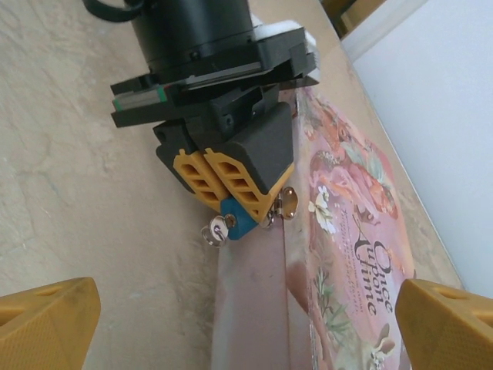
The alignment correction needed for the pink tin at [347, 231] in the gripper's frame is 7.7 centimetres right and 6.5 centimetres down.
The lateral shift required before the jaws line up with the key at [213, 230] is 1.8 centimetres left.
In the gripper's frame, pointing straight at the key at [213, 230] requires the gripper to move down.
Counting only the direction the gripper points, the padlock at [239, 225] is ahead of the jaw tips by 7.8 centimetres.
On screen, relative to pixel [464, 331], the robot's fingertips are higher.
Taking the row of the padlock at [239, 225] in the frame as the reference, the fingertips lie below it.
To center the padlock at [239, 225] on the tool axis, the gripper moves 0.4 centimetres left and 2.9 centimetres down.
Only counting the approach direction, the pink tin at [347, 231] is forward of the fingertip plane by 12.3 centimetres.
